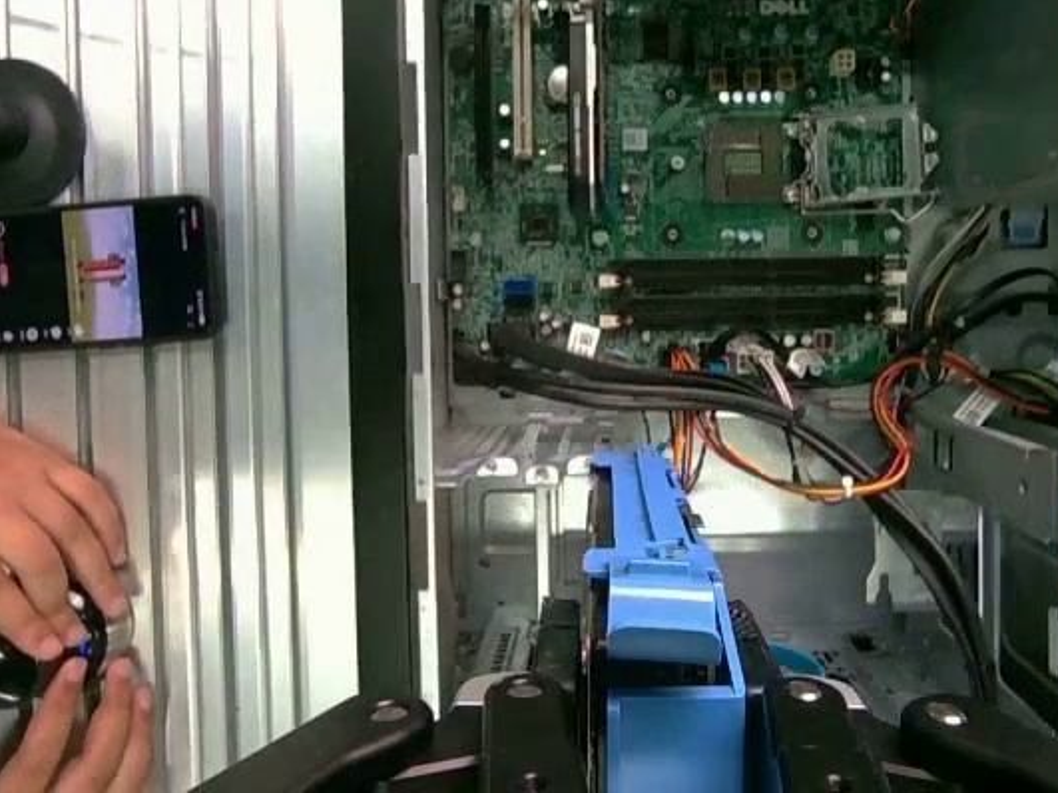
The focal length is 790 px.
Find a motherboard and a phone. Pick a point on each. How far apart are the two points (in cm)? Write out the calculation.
Motherboard: at (688, 146), depth ≈ 42.4 cm
Phone: at (108, 273), depth ≈ 43.1 cm
Gap across the image ≈ 32.6 cm
Depth gap = 43.1 − 42.4 = 0.7 cm
Straight-line distance = √(gap across the image² + depth gap²) = √(32.6² + 0.7²) = 32.6 cm
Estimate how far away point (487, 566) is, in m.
0.444
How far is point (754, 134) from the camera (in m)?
0.421
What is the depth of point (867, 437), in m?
0.437
